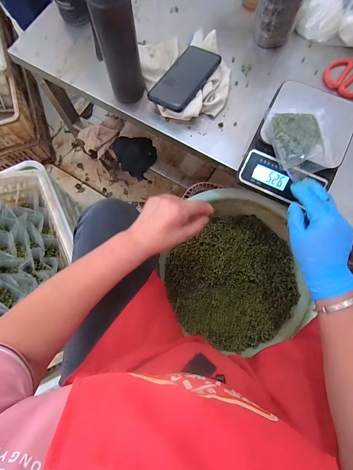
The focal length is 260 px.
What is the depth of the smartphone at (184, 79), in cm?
51.4
